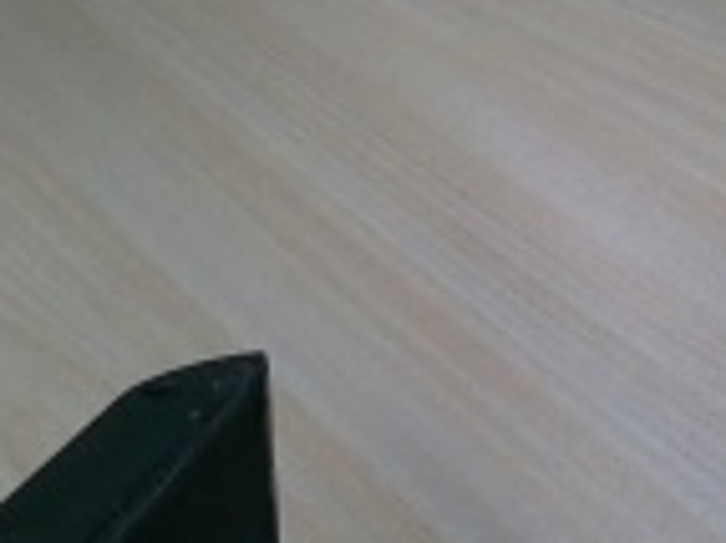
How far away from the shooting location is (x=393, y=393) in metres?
0.18

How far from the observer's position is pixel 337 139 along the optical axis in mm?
228

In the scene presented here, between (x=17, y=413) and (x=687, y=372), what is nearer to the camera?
(x=687, y=372)

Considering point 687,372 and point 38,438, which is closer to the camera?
point 687,372

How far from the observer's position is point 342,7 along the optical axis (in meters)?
0.26

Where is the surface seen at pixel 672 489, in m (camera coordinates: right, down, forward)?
(0.046, 0.032, 0.157)

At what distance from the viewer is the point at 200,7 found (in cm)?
27.1

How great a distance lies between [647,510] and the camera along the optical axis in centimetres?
15.6

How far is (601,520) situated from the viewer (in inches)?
6.16

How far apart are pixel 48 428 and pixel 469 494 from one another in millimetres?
73

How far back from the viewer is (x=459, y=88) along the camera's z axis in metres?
0.23

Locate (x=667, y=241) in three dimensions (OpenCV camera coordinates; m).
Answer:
(0.054, -0.005, 0.189)

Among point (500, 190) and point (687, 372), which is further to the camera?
point (500, 190)

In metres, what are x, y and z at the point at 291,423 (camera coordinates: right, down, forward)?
(-0.011, 0.025, 0.183)

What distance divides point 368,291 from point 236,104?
65mm

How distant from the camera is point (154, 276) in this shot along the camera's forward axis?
8.37 inches

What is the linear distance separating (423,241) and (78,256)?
0.07 metres

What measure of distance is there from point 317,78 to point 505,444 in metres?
0.10

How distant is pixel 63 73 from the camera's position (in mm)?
264

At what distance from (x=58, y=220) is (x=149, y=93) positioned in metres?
0.04

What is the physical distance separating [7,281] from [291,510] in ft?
0.27
